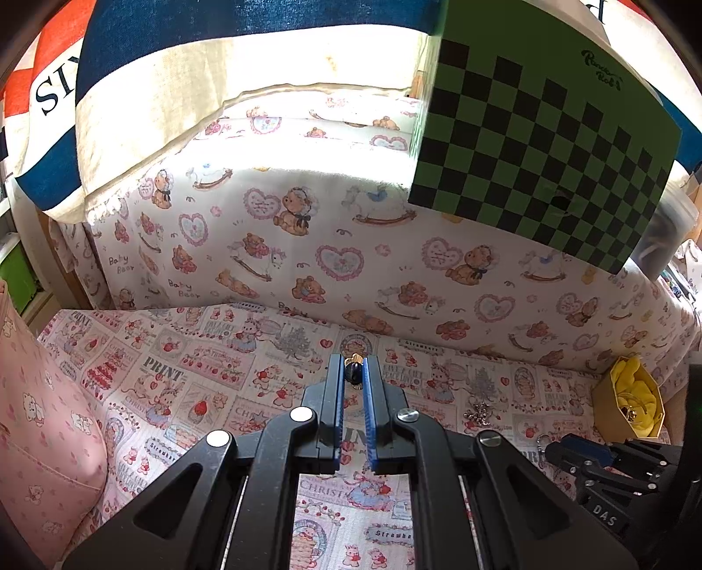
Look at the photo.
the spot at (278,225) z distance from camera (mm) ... 191
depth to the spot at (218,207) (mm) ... 185
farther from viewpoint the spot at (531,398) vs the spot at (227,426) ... spot at (531,398)
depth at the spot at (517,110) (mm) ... 86
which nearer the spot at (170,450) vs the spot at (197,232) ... spot at (170,450)
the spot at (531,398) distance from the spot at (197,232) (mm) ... 345
